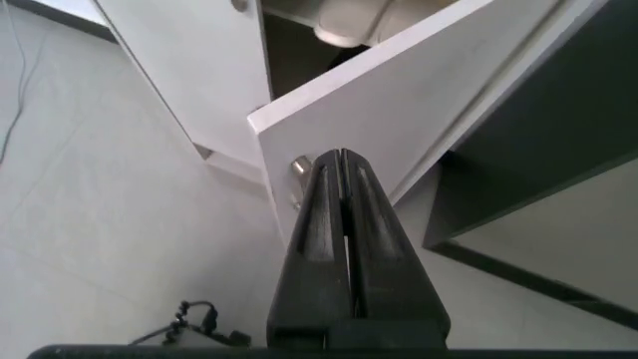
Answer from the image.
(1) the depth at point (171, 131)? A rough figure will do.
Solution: Approx. 927 millimetres.
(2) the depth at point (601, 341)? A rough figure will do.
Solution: Approx. 807 millimetres.
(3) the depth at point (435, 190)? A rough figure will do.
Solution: Approx. 979 millimetres.
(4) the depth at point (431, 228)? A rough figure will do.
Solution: Approx. 905 millimetres.
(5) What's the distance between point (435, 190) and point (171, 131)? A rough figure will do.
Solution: Approx. 792 millimetres.
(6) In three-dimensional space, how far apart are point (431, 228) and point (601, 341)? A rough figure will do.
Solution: Approx. 488 millimetres.
